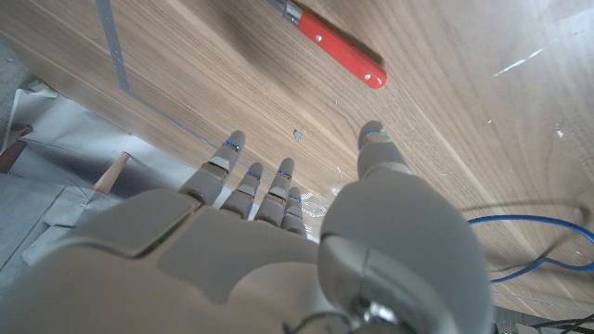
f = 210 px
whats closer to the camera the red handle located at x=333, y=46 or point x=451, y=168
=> red handle located at x=333, y=46
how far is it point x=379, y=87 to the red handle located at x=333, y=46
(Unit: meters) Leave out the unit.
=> 0.052
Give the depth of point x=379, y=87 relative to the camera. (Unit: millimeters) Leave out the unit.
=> 184
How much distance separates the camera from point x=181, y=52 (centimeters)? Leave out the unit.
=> 25.8
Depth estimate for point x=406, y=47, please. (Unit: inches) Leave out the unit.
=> 6.5
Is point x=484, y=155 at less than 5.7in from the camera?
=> No.
